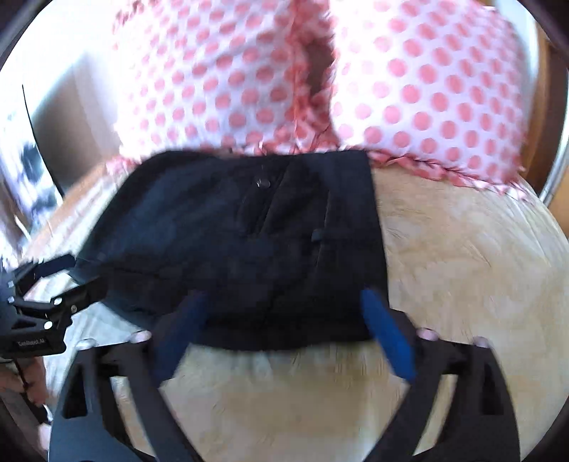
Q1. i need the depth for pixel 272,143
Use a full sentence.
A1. The camera sees pixel 272,143 at a depth of 310 millimetres.

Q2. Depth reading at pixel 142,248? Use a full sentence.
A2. The depth at pixel 142,248 is 185 millimetres.

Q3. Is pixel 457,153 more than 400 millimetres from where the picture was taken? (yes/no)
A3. No

